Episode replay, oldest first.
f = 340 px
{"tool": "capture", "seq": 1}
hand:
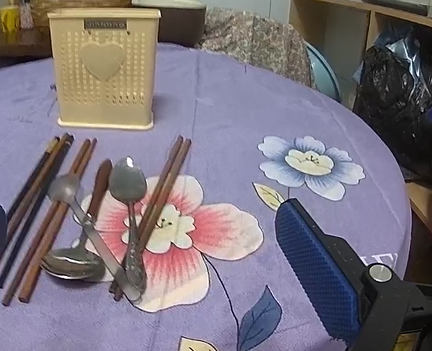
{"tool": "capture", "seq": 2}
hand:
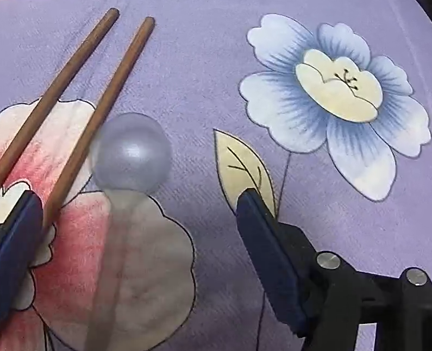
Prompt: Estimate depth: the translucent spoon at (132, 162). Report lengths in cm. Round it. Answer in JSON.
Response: {"answer_cm": 15}

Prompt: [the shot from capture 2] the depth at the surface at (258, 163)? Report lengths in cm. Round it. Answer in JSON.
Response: {"answer_cm": 16}

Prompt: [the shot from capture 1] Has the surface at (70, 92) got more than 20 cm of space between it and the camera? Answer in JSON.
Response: {"answer": true}

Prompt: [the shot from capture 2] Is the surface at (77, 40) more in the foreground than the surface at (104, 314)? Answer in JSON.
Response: {"answer": false}

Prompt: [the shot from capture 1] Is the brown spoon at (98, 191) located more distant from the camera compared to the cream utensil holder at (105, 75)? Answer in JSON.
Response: {"answer": false}

